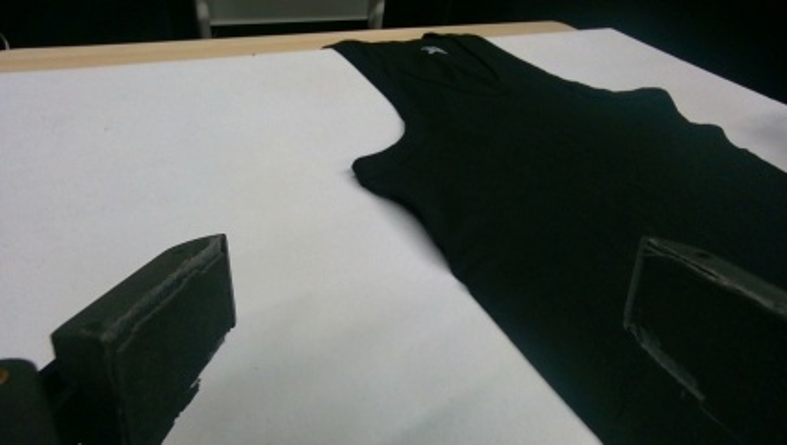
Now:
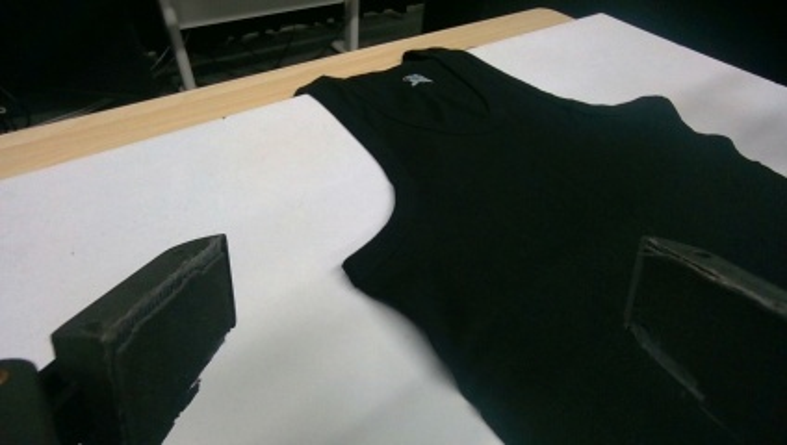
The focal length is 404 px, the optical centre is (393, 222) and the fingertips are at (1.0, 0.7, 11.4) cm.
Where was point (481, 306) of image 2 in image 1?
[477, 212]
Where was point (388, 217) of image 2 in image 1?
[397, 140]
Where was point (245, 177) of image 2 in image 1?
[269, 97]
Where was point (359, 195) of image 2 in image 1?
[372, 122]
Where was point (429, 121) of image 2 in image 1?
[442, 80]
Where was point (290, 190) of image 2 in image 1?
[310, 111]
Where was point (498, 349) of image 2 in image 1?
[490, 244]
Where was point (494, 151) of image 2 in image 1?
[500, 108]
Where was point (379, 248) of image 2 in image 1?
[387, 159]
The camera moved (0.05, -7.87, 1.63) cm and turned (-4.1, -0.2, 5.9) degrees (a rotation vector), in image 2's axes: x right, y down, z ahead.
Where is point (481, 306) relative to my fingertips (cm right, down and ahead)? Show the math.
In image 1: (477, 212)
Lens distortion: small
Corrected for the turn = (477, 212) rotated by (4.1, 0.2, -5.9) degrees = (476, 174)
Parallax in y = 174 - 306 = -132 px
Pixels from centre = 174 - 222 = -48 px
Depth = (focal length × move down - pixels from centre × move ahead) / parallax = (404 × (-7.87) - (-48) × 1.63) / (-132) = (-3179.48 - (-78.24)) / (-132) = -3101.24 / (-132) = 23.5 cm
Right of the camera = (x - centre x) × depth / focal length = (481 - 393) × 23.5 / 404 = 5.1 cm
Down from the camera = (y - centre y) × depth / focal length = (306 - 222) × 23.5 / 404 = 4.9 cm
From the fingertips = (right, down, depth) - fingertips = (5.1, 4.9, 23.5) - (1.0, 0.7, 11.4) = (4.1, 4.2, 12.1) cm
Between the fingers? no
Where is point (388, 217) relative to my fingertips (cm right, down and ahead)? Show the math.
In image 1: (397, 140)
Lens distortion: small
Corrected for the turn = (397, 140) rotated by (4.1, 0.2, -5.9) degrees = (388, 109)
Parallax in y = 109 - 217 = -108 px
Pixels from centre = 109 - 222 = -113 px
Depth = (focal length × move down - pixels from centre × move ahead) / parallax = (404 × (-7.87) - (-113) × 1.63) / (-108) = (-3179.48 - (-184.19)) / (-108) = -2995.29 / (-108) = 27.7 cm
Right of the camera = (x - centre x) × depth / focal length = (388 - 393) × 27.7 / 404 = -0.3 cm
Down from the camera = (y - centre y) × depth / focal length = (217 - 222) × 27.7 / 404 = -0.3 cm
From the fingertips = (right, down, depth) - fingertips = (-0.3, -0.3, 27.7) - (1.0, 0.7, 11.4) = (-1.3, -1.0, 16.3) cm
Between the fingers? no
